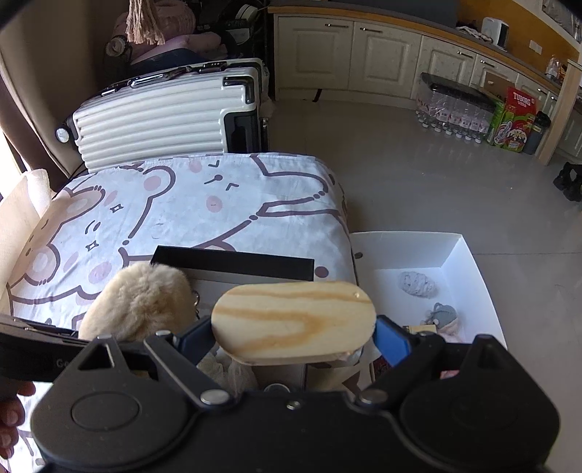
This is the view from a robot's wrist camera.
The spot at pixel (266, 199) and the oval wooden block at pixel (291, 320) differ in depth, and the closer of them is the oval wooden block at pixel (291, 320).
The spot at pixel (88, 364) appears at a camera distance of 63 mm.
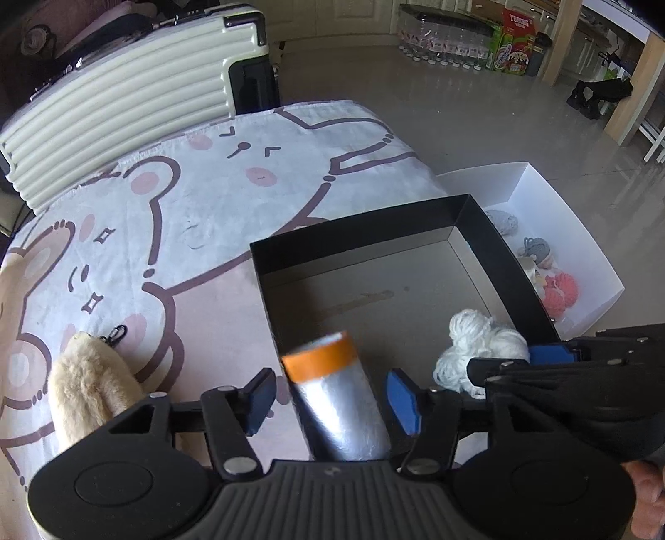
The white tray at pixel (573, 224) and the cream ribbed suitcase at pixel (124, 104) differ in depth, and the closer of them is the cream ribbed suitcase.
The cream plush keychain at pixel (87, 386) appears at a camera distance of 170 mm.
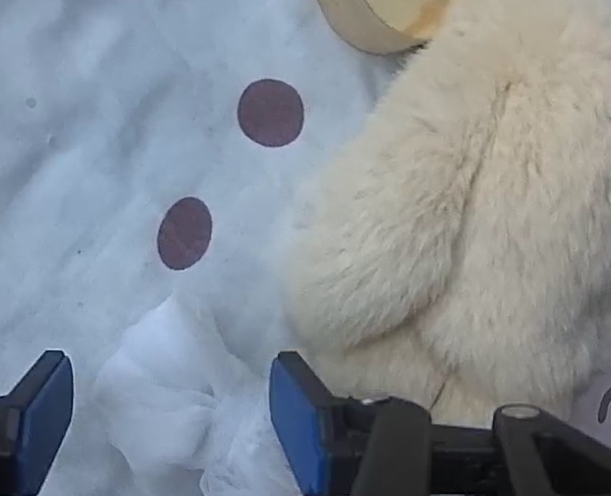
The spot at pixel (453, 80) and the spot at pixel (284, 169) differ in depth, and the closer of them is the spot at pixel (453, 80).
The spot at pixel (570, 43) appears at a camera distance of 171 mm.
